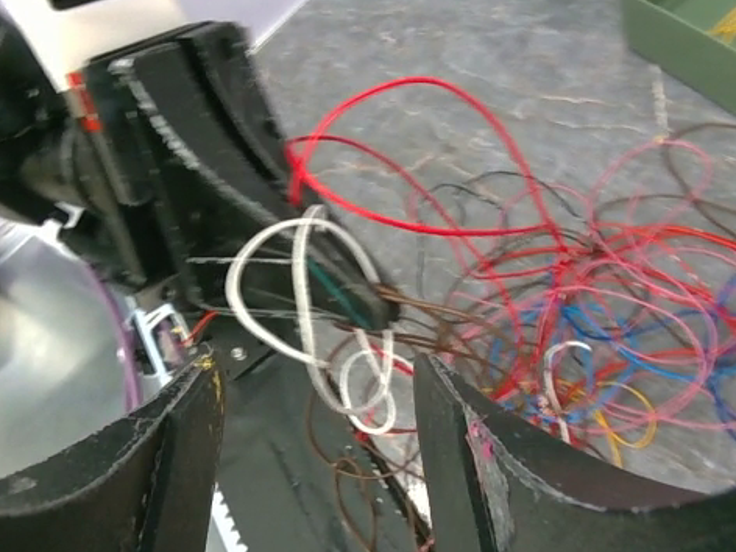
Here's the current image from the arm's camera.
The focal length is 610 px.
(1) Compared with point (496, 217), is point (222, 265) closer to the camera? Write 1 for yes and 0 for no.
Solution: 1
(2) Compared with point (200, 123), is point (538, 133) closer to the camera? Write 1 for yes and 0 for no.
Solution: 0
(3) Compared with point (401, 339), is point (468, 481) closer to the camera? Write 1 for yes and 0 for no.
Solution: 1
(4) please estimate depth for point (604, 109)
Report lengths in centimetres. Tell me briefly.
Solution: The depth is 46.1 centimeters.
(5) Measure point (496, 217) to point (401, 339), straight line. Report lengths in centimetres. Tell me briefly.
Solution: Close to 11.5 centimeters.
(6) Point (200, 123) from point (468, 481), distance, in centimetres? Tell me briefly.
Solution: I'd say 15.6 centimeters.
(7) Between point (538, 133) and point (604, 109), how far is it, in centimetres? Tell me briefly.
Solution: Around 4.8 centimeters.
